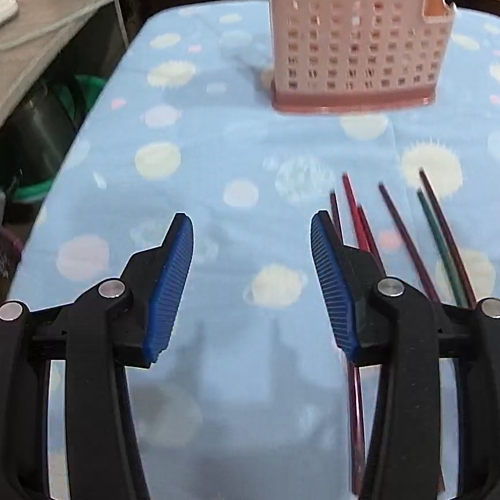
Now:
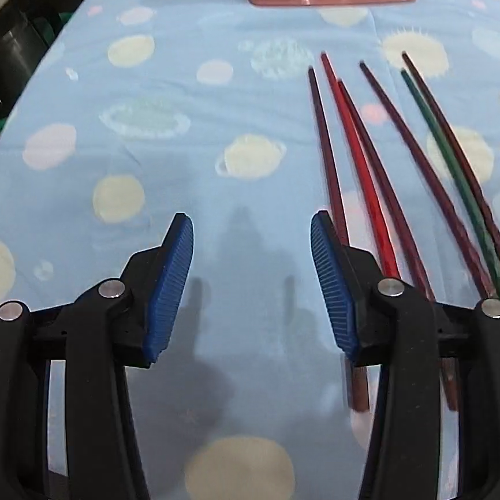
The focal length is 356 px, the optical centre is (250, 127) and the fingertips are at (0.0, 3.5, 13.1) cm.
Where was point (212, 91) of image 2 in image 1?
[238, 215]
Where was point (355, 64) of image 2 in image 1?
[375, 186]
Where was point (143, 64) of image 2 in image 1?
[170, 178]
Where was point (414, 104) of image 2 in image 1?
[427, 228]
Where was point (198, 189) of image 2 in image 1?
[228, 316]
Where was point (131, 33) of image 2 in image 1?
[156, 138]
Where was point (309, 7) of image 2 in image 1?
[332, 115]
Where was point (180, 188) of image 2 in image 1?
[211, 314]
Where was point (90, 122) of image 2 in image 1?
[121, 238]
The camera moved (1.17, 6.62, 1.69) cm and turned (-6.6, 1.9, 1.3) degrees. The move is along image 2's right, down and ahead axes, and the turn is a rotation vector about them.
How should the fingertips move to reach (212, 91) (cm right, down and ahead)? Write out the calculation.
Same point in image 1: (238, 215)
Lens distortion: small
With the camera's turn undone = (238, 215) rotated by (6.6, -1.9, -1.3) degrees = (228, 173)
Parallax in y = 173 − 91 = 82 px
Pixels from centre = 173 − 127 = 46 px
Depth = (focal length × move down − pixels from centre × move ahead) ÷ parallax = (356 × 6.62 − 46 × 1.69) ÷ 82 = (2356.72 − 77.74) ÷ 82 = 2278.98 ÷ 82 = 27.8 cm
Right of the camera = (x − centre x) × depth ÷ focal length = (212 − 250) × 27.8 ÷ 356 = -3.0 cm
Down from the camera = (y − centre y) × depth ÷ focal length = (91 − 127) × 27.8 ÷ 356 = -2.8 cm
Offset = (right, down, depth) − fingertips = (-3.0, -2.8, 27.8) − (0.0, 3.5, 13.1) = (-3.0, -6.3, 14.7) cm
Is that point where the fingertips would close? no
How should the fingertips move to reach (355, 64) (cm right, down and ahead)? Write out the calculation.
Same point in image 1: (375, 186)
Lens distortion: too large to triangulate
Depth by eye ≈ 28.1 cm
Right of the camera ≈ 8.7 cm
Down from the camera ≈ -5.2 cm
Offset = (right, down, depth) − fingertips = (8.7, -5.2, 28.1) − (0.0, 3.5, 13.1) = (8.7, -8.7, 15.0) cm
Is that point where the fingertips would close? no
